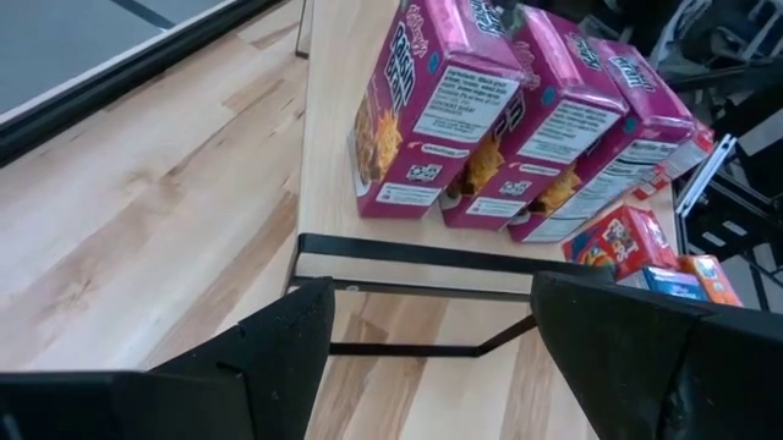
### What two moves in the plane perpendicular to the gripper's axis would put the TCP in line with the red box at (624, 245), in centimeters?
Right by 22.7 cm and down by 10.5 cm

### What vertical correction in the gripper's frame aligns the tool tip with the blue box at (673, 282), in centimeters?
Down by 12.4 cm

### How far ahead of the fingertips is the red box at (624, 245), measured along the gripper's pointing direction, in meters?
About 0.281 m

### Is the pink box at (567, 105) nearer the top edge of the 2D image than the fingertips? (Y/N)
Y

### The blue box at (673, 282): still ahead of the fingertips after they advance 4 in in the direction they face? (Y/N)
Y

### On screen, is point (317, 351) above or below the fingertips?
Below

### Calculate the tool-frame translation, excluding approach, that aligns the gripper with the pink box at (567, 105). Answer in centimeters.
Right by 7.0 cm and up by 4.4 cm

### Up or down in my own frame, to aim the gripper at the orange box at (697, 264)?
Down

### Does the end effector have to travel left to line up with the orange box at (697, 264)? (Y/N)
N

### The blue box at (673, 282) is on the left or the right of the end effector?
Right

